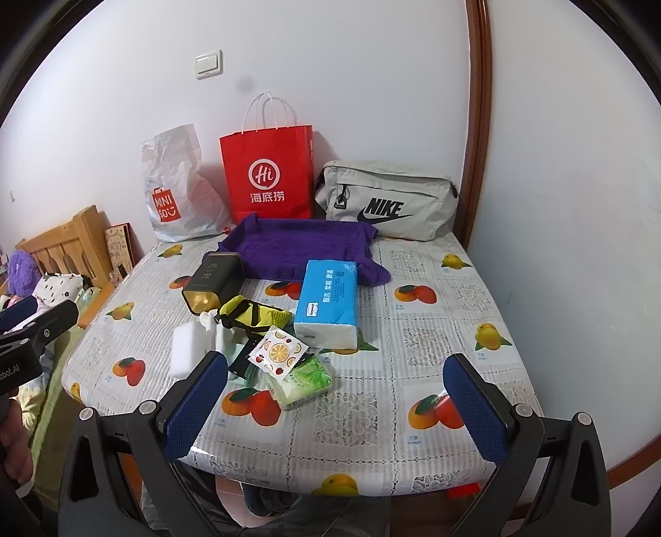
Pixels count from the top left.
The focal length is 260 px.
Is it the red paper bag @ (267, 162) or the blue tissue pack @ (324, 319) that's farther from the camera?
the red paper bag
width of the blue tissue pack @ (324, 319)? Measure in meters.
0.085 meters
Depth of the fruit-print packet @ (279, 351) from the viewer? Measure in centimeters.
32.8 centimeters
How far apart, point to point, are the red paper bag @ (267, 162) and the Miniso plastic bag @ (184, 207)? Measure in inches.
9.7 inches
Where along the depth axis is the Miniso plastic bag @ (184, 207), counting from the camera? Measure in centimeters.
56.2 centimeters
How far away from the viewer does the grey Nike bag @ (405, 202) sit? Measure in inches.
23.5 inches
